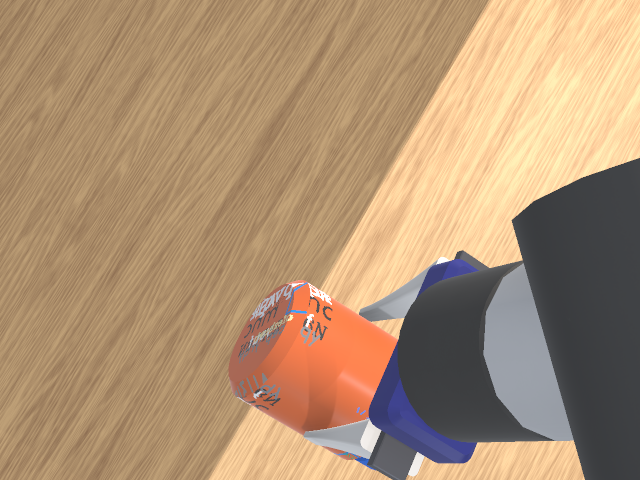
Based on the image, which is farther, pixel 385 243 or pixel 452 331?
pixel 385 243

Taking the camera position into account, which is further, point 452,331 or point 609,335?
point 452,331

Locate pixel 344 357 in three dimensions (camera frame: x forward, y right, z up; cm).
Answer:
(61.6, 1.3, -6.1)

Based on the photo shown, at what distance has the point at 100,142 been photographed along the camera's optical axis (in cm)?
196.7

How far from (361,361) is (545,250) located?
22.9 centimetres

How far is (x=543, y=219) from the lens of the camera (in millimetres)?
406

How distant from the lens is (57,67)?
2000mm

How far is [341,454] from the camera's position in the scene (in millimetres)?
644

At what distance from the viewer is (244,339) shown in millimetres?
652

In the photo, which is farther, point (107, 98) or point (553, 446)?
point (107, 98)

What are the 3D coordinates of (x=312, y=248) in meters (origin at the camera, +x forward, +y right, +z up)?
(1.915, -0.012, -0.014)

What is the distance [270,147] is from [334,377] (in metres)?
1.366

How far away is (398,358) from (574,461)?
49.7cm

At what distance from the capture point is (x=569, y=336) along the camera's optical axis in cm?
40.0

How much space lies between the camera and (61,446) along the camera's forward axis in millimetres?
1847

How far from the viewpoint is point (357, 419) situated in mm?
622

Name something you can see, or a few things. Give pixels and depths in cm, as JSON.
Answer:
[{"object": "jar", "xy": [309, 361], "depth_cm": 60.8}]

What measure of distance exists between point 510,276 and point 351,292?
1.772 feet
